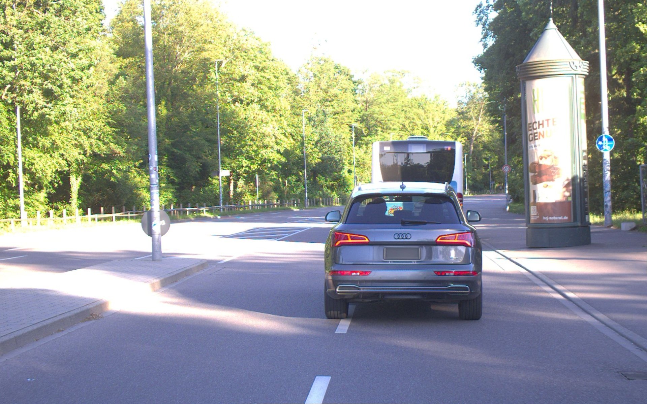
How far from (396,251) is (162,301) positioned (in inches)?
211

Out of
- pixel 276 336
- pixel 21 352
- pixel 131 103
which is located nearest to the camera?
pixel 21 352

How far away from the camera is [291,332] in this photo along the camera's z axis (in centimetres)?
1316

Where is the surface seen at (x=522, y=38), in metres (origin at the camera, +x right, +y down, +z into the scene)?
(10.39, -8.15, 59.53)

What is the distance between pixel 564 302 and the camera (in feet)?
53.8

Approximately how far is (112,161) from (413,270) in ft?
199

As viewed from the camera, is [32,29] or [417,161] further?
[32,29]

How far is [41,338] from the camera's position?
11840 millimetres

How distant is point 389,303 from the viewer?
12.6 meters

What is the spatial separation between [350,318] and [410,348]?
1.49m

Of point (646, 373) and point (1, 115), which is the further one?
point (1, 115)

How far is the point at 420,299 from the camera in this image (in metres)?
12.5

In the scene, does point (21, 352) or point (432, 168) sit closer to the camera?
point (21, 352)

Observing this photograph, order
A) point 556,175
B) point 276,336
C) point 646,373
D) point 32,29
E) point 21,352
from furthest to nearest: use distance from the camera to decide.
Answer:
point 32,29 → point 556,175 → point 276,336 → point 21,352 → point 646,373

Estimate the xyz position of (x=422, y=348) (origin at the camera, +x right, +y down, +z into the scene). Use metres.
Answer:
(1.04, 1.53, 11.84)

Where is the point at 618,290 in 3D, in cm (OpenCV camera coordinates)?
(444, 138, 1728)

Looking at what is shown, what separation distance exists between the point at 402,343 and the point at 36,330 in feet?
12.7

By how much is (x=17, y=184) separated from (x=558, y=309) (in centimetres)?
5984

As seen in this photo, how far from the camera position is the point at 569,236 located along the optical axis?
27.2 meters

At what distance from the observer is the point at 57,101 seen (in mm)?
60995

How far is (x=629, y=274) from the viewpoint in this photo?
64.7ft

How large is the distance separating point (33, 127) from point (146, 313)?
162ft

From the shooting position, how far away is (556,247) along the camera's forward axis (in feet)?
89.4
